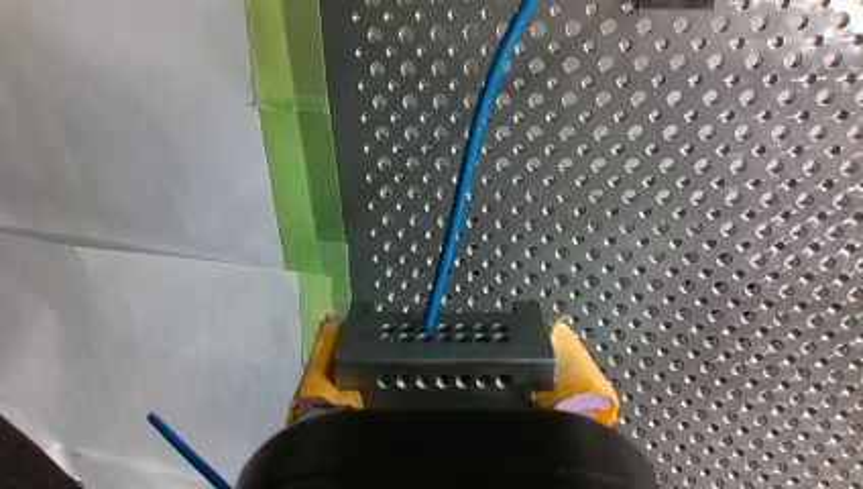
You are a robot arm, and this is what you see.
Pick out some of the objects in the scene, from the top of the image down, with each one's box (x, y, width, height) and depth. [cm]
- white paper sheet: [0, 0, 283, 267]; 44.0 cm
- green tape: [246, 0, 104, 359]; 39.1 cm
- white paper sheet: [0, 234, 301, 255]; 54.1 cm

